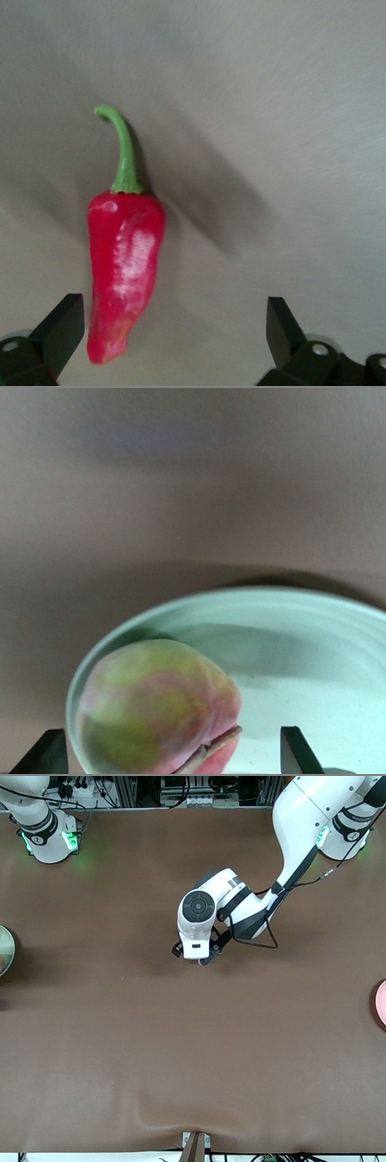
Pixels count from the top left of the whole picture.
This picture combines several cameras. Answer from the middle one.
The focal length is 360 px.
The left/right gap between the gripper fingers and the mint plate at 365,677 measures 9 centimeters to the right.
